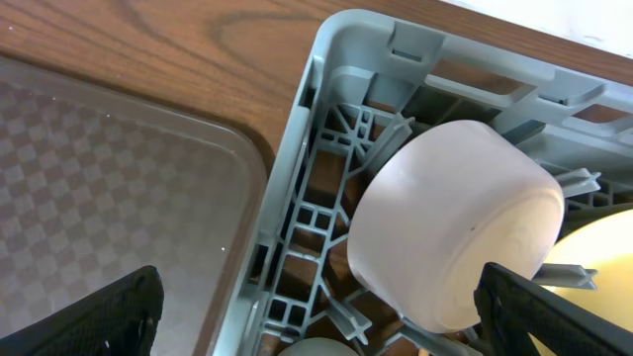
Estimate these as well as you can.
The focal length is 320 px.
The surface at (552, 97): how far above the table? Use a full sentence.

The surface at (552, 97) is 8.2 centimetres above the table.

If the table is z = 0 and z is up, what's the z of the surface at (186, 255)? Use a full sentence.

The surface at (186, 255) is 0.0 centimetres above the table.

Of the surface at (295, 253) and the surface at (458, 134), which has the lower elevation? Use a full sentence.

Of the surface at (295, 253) and the surface at (458, 134), the surface at (295, 253) is lower.

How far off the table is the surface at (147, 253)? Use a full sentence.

Relative to the table, the height of the surface at (147, 253) is 0.0 centimetres.

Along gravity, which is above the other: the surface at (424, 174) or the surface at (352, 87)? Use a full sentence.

The one that's higher is the surface at (424, 174).

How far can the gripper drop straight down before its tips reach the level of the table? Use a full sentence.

To bring its tips level with the table, the hand must descend 14.8 centimetres.

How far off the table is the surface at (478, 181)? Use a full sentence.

Relative to the table, the height of the surface at (478, 181) is 12.1 centimetres.

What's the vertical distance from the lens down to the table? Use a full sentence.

The camera is 24.8 centimetres above the table.

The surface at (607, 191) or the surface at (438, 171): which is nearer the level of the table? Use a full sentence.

Of the surface at (607, 191) and the surface at (438, 171), the surface at (607, 191) is lower.

